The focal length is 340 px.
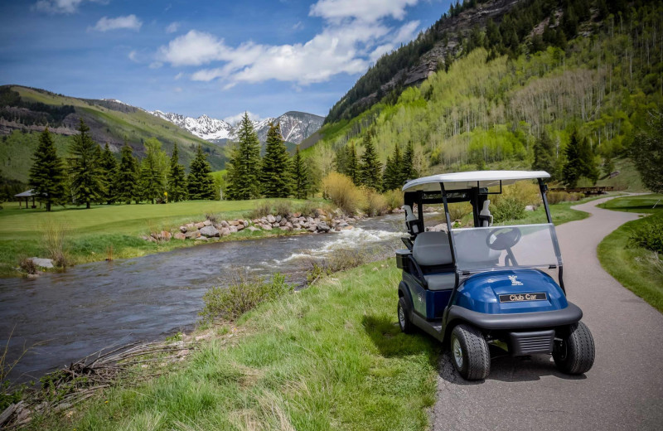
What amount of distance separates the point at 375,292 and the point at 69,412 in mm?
5823

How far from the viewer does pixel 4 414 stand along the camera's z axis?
375 cm

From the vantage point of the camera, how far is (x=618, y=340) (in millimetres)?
4902

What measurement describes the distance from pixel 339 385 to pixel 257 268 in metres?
12.9

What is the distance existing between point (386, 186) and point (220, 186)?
124 ft

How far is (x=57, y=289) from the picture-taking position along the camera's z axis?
13.1 m

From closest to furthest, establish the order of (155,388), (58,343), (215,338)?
(155,388)
(215,338)
(58,343)

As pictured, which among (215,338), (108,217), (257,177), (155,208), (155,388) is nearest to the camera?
(155,388)

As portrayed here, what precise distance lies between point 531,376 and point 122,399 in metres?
4.94

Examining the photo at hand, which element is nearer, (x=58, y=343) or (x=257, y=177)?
(x=58, y=343)

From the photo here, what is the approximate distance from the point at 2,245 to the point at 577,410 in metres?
23.0

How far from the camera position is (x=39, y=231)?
63.0 ft

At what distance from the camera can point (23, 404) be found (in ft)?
14.0

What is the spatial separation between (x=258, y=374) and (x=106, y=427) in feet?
5.39

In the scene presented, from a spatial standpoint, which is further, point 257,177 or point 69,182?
point 257,177

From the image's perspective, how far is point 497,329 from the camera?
364 centimetres

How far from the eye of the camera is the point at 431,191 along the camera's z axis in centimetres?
604

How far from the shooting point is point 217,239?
2616 centimetres

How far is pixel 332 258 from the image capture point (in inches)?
585

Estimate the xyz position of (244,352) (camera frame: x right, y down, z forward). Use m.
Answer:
(-1.34, 2.12, 5.31)

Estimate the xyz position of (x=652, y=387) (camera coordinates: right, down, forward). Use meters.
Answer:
(3.40, 1.82, 3.62)

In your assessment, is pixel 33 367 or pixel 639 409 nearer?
pixel 639 409

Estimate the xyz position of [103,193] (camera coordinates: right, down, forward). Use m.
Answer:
(-31.04, -2.99, 46.59)
